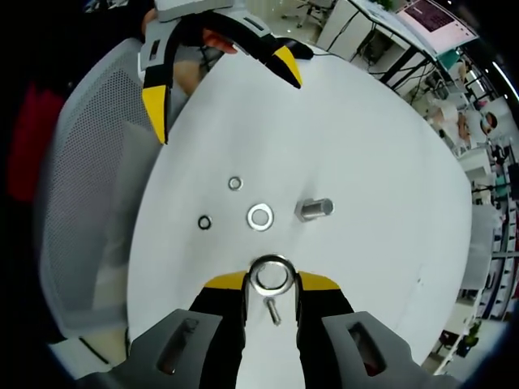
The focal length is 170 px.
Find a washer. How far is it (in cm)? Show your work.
Location: (260, 207)
Edge pixels: (260, 203), (260, 231)
Apparent size = 231 − 203 = 28 px
Real size ≈ 3.7 cm
Depth = focal length × real size / apparent size = 170 × 3.7 / 28 = 22.5 cm
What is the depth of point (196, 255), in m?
0.211
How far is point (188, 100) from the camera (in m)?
0.238
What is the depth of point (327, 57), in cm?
29.5
